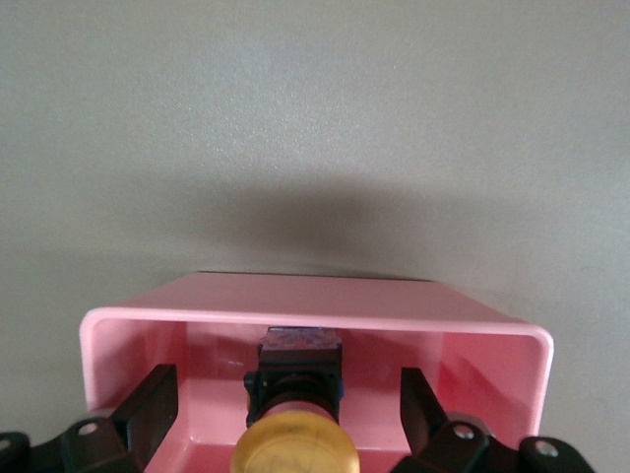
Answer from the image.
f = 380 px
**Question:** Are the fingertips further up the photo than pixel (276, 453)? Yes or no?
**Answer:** yes

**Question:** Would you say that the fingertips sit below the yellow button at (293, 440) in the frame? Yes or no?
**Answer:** no

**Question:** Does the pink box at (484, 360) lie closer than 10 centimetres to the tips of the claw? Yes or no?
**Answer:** yes

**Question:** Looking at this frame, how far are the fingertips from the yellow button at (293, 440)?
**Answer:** about 6 centimetres

